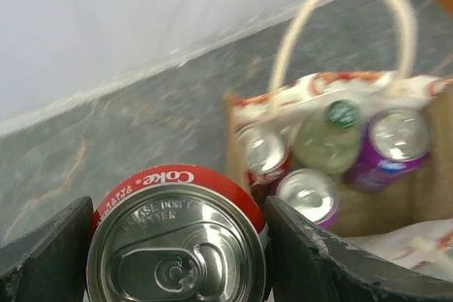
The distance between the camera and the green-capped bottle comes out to 35cm.
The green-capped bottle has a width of 6cm.
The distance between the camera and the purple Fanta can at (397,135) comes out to 37cm.
